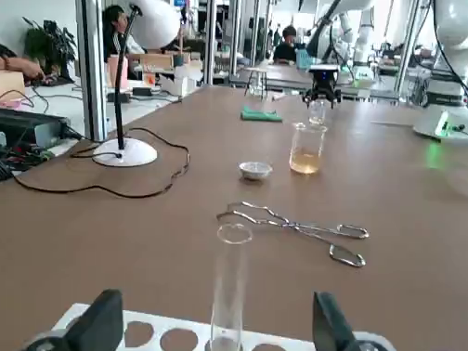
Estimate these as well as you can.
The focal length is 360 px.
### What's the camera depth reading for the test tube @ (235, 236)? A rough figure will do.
Approximately 27 cm.

